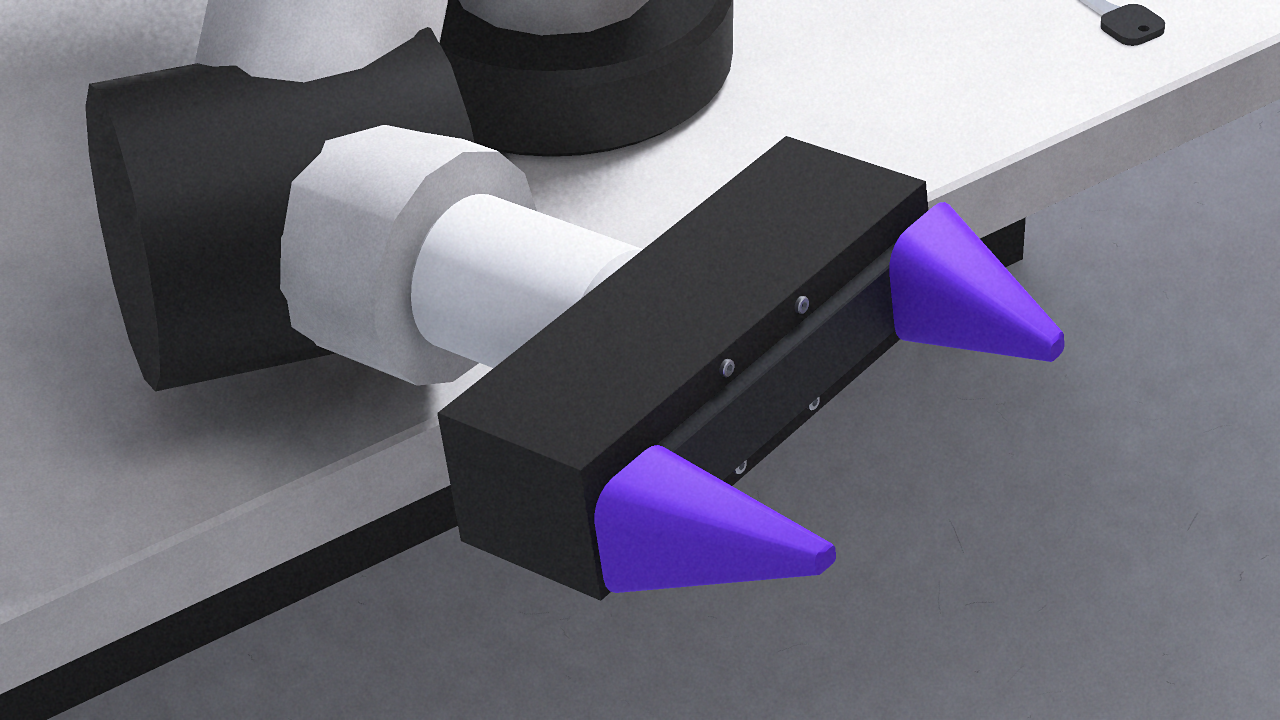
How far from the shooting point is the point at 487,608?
2.266m

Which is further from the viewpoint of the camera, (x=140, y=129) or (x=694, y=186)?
(x=694, y=186)

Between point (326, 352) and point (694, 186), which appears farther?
point (694, 186)

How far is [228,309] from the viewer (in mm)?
1105

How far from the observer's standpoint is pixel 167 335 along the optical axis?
1104 millimetres

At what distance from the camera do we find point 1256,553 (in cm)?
230.0

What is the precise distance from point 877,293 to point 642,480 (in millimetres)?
113

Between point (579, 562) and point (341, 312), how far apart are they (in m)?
0.131

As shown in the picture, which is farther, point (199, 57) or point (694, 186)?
point (694, 186)

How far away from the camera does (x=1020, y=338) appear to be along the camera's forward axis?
104.4cm

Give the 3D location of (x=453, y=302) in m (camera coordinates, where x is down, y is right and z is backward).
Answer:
(-0.016, -0.054, -1.080)

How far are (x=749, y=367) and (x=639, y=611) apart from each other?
1.240m

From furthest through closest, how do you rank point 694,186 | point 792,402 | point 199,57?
point 694,186 → point 199,57 → point 792,402

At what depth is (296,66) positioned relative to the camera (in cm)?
111.9

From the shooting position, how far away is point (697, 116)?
130.1cm

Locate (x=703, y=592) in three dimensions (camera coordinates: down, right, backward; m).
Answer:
(0.140, 0.038, -2.275)

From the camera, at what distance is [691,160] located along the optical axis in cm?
128.0

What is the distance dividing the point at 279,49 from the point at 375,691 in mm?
1126

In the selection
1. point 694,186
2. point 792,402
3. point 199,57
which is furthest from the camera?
point 694,186

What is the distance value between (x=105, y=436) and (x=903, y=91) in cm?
31.8

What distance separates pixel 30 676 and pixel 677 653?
113.4 centimetres

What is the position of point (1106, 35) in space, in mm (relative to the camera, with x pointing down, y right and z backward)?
(-115, 166, -1339)

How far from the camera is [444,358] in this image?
111.7 cm
